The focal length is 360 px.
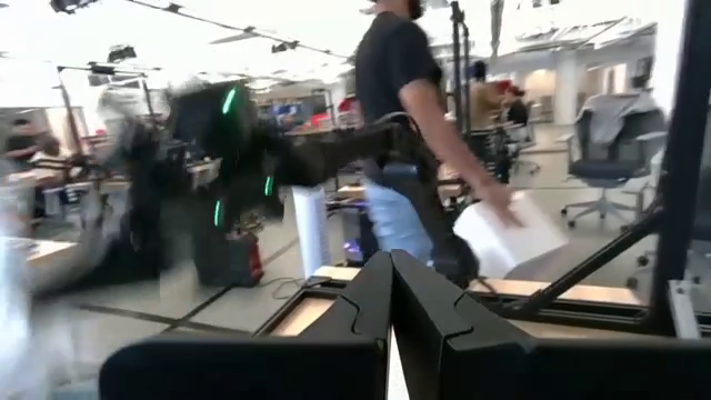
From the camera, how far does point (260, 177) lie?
0.350 meters

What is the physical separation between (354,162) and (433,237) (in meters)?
0.278

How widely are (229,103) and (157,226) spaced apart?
0.384 feet

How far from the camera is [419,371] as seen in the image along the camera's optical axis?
0.078 m

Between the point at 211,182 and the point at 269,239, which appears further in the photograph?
the point at 269,239

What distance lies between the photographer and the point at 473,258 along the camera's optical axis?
28.82 inches

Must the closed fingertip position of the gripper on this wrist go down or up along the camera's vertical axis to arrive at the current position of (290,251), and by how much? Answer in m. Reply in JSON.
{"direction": "down", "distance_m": 0.447}

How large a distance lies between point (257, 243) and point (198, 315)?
696mm

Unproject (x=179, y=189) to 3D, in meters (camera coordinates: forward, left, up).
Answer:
(0.295, 0.147, 0.012)

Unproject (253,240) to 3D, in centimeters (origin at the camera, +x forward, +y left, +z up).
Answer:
(292.8, 85.1, -29.3)

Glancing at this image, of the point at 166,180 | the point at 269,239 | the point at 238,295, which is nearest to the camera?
the point at 166,180

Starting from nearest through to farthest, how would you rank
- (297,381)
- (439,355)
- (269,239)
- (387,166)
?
(297,381), (439,355), (387,166), (269,239)

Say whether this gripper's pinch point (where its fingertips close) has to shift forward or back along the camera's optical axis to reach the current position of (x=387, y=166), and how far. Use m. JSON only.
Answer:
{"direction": "forward", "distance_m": 0.453}

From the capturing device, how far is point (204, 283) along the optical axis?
118.12 inches

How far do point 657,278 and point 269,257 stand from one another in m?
3.193

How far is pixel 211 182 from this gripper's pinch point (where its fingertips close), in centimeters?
25.0

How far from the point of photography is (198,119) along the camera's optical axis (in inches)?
11.64

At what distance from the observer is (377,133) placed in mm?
493

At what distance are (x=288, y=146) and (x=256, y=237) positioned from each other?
277.1 cm

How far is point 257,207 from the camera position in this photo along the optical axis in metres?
0.354

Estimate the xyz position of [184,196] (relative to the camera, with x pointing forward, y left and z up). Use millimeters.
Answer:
(299, 145, 7)

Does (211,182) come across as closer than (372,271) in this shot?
No

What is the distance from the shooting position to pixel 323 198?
6.817ft

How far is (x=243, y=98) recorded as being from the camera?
320mm

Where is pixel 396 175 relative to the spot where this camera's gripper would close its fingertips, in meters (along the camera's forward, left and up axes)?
(0.462, -0.049, 0.066)

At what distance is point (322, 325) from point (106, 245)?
292mm

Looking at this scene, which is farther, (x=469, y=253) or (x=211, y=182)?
(x=469, y=253)
